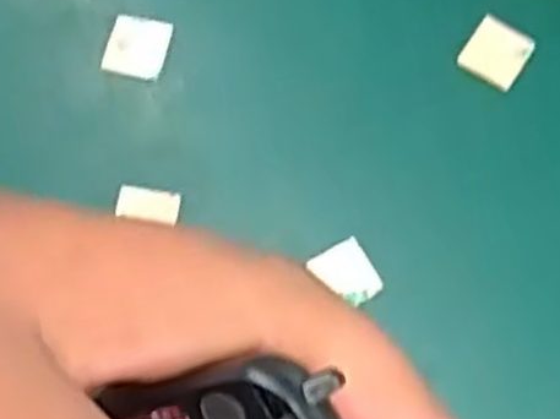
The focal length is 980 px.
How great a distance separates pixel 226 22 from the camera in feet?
0.867

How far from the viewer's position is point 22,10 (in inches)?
10.60

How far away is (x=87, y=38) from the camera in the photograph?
0.265 metres

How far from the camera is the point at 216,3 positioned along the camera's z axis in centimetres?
26.7

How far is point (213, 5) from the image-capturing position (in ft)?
0.875

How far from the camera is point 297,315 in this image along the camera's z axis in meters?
0.139

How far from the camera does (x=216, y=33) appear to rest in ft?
0.867
